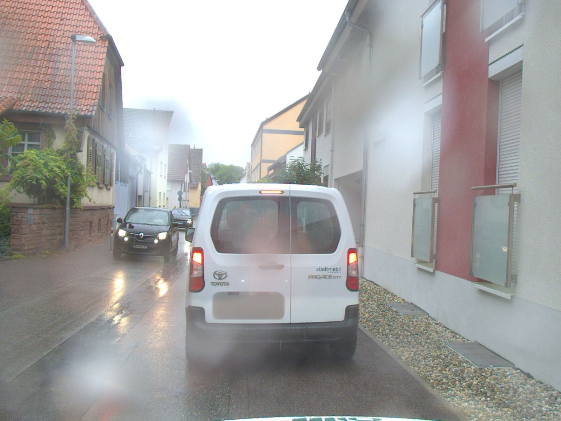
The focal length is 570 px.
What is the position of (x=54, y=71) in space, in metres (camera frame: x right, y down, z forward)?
(-7.85, -4.63, 20.11)

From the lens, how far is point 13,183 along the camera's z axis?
15868 mm

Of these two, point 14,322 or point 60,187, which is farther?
point 60,187

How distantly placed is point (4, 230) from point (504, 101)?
1408 cm

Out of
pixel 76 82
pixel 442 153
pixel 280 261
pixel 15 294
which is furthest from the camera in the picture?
pixel 76 82

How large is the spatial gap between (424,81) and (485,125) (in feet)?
9.23

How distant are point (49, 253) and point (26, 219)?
1.41 metres

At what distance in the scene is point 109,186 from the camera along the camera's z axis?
2525 cm

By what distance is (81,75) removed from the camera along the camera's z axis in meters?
20.2

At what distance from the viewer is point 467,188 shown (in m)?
7.39

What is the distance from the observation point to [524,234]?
581cm

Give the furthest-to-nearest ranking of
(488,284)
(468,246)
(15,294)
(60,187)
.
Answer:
(60,187), (15,294), (468,246), (488,284)

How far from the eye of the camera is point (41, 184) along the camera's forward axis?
662 inches

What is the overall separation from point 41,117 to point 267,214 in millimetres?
15552

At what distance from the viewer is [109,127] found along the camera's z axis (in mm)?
24191

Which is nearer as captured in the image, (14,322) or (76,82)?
(14,322)

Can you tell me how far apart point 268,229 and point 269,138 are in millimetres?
49278

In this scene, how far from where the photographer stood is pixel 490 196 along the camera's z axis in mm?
6488

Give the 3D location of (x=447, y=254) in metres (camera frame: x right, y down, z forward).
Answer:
(2.43, 0.60, 8.10)

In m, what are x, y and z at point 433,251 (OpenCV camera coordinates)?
(2.29, 0.57, 8.36)

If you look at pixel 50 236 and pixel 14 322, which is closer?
pixel 14 322

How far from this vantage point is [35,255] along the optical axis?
1614 centimetres

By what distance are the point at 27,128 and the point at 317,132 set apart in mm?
11859
